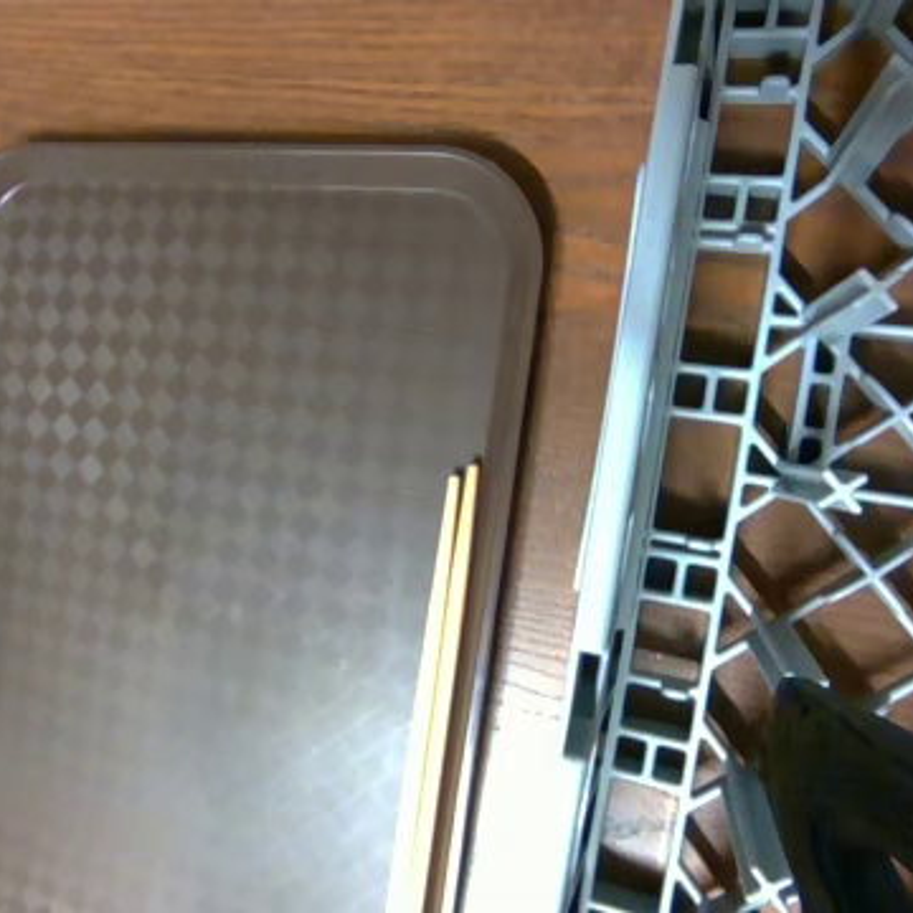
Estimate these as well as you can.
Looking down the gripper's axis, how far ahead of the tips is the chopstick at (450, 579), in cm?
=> around 21.1 centimeters
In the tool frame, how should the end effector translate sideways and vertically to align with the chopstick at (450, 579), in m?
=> right 0.041 meters, then down 0.114 meters
